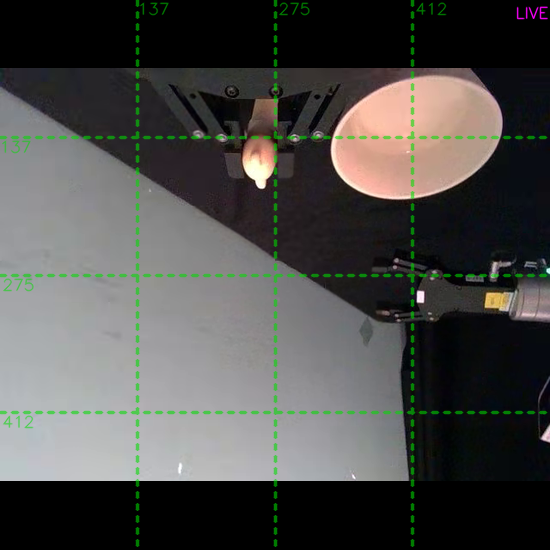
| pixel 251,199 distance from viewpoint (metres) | 0.486 |
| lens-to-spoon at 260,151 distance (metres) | 0.145 |
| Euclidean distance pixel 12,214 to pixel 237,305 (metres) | 0.320 |
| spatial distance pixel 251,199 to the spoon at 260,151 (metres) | 0.347 |
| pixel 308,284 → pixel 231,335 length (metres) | 0.242 |
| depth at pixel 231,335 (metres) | 0.539 |
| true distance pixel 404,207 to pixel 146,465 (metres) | 0.467 |
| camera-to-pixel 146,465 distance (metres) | 0.403 |
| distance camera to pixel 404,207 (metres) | 0.466 |
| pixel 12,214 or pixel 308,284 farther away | pixel 308,284 |
